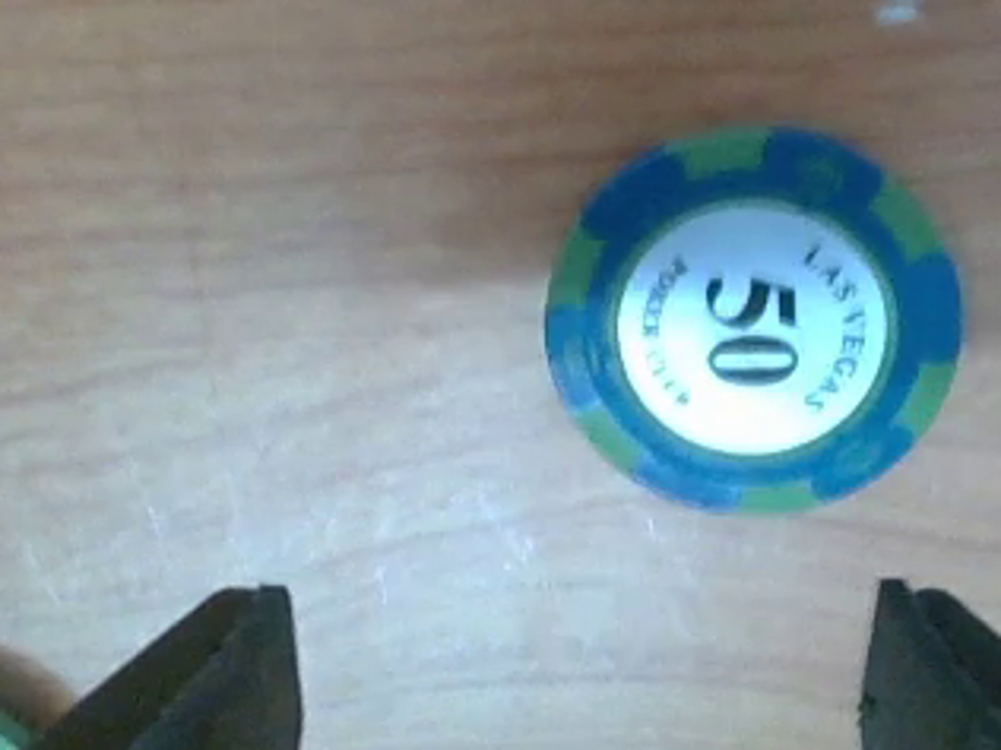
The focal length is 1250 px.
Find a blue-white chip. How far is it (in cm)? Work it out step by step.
Position in the image: (758, 311)
Endpoints: (546, 319), (961, 319)
Span in pixels = 961 − 546 = 415 px
Physical span ≈ 4.0 cm
Distance = focal length × physical span / span in pixels = 1250 × 4.0 / 415 = 12.0 cm
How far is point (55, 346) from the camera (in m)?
0.132
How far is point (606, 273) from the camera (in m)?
0.122
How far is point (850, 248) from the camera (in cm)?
11.8
